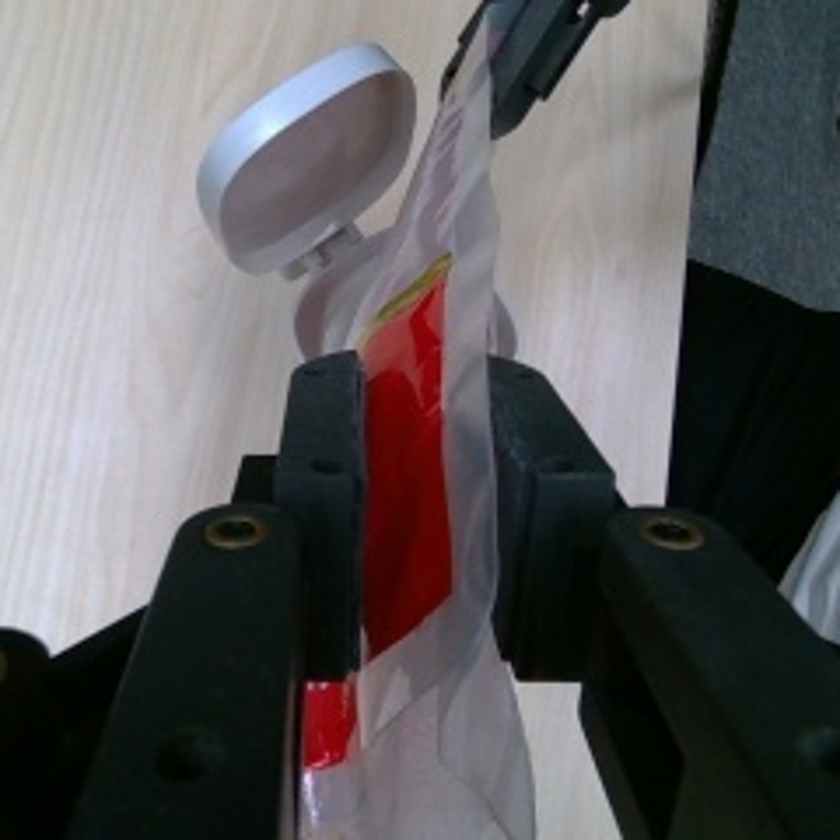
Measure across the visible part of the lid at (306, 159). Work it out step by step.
True size ≈ 7.3 cm
Opposite edges: (211, 225), (410, 88)
Size in the image = √((410 − 211)² + (225 − 88)²) = 242 px
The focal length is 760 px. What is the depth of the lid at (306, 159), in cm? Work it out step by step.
Depth = focal length × true size / size in the image = 760 × 7.3 / 242 = 22.9 cm
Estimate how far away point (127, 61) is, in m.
0.403
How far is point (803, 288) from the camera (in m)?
1.023
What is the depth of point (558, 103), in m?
0.400
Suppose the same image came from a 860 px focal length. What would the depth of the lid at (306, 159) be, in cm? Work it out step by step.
Depth = focal length × true size / size in the image = 860 × 7.3 / 242 = 25.9 cm
